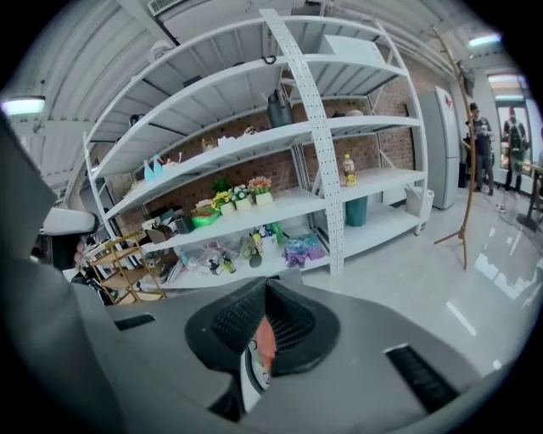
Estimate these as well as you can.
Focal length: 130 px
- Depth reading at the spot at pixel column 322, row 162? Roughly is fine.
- 62 cm
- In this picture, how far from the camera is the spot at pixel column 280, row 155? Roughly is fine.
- 120 cm
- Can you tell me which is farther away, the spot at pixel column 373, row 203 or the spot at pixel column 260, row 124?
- the spot at pixel column 373, row 203
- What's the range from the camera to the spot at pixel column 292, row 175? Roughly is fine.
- 127 cm
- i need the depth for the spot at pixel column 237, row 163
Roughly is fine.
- 115 cm
